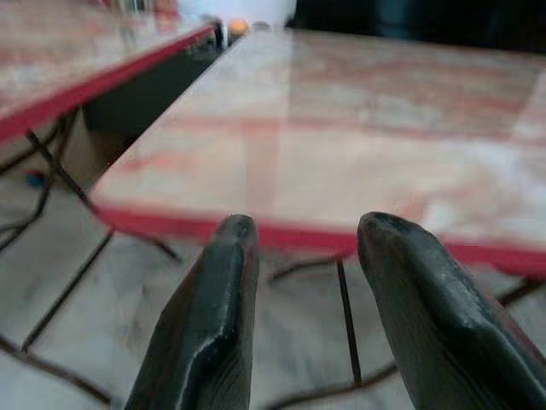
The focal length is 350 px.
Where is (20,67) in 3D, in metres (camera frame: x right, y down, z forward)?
(-0.264, -0.143, 0.362)

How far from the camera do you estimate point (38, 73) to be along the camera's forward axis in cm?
34.7

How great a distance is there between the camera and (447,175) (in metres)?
0.219

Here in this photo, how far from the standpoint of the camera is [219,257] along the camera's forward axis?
2.82 inches

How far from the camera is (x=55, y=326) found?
93.7 cm

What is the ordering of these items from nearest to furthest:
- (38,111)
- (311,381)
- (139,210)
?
(139,210), (38,111), (311,381)

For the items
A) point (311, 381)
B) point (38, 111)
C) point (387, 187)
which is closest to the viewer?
point (387, 187)

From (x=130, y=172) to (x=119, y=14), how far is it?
34.40 inches

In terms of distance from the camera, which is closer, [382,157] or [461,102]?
[382,157]

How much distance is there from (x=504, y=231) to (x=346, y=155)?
0.101 m

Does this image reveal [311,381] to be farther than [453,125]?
Yes

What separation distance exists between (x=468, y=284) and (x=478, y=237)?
125mm

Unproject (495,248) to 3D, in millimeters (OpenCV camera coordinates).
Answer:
(106, 22, 164)

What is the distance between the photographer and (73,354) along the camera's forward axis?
2.850 ft

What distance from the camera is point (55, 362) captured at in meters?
0.841

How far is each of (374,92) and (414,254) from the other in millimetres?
345

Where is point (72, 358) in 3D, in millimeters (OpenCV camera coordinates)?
(-497, 385, 856)

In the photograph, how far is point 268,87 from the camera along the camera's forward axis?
0.368 meters

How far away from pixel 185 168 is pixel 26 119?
172 mm

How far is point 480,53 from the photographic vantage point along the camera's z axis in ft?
2.157

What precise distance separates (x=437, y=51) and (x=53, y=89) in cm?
65.4

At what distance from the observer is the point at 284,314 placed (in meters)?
1.045

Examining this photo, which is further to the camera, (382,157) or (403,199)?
(382,157)
